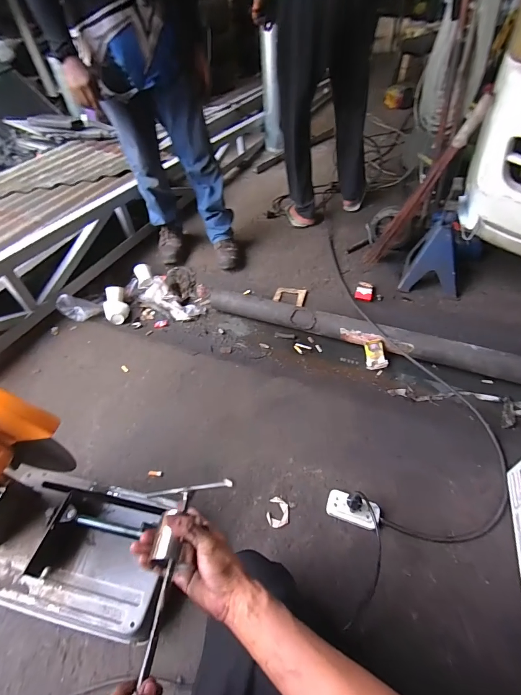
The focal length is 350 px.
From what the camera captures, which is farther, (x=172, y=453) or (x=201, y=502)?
(x=172, y=453)

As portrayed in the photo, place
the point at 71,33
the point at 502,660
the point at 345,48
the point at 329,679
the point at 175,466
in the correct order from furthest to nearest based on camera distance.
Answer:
the point at 345,48 > the point at 71,33 > the point at 175,466 > the point at 502,660 > the point at 329,679

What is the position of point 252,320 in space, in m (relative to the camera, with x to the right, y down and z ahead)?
(-0.035, -0.112, 1.444)

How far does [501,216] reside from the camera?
3.722 ft

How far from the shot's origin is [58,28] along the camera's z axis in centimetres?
105.7

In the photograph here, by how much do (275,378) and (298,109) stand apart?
1154 mm

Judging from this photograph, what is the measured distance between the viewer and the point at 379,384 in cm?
118.2

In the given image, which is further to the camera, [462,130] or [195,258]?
[195,258]

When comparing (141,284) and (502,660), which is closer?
(502,660)

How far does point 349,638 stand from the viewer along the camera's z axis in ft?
2.10

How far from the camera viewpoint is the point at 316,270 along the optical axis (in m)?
1.55

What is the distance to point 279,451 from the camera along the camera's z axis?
3.200 ft

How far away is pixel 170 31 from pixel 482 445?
5.211 ft

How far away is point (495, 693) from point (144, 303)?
1550 millimetres

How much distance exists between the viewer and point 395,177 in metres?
2.00

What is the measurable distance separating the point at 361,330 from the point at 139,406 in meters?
0.81

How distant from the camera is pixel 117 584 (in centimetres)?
71.5

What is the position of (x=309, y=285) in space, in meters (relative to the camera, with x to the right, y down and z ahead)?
(0.215, -0.271, 1.509)

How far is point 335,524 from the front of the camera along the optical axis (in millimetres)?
837

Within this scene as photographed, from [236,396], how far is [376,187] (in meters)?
1.67

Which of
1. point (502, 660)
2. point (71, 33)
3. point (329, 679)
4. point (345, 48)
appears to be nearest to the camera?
point (329, 679)

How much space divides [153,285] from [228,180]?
125.0 centimetres

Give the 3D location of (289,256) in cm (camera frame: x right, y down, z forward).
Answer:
(14.1, -43.5, 165.9)
